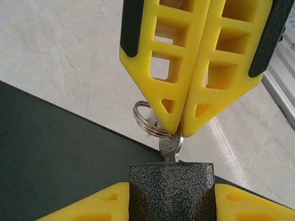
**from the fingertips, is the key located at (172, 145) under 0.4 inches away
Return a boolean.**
false

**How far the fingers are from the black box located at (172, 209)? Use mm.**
13

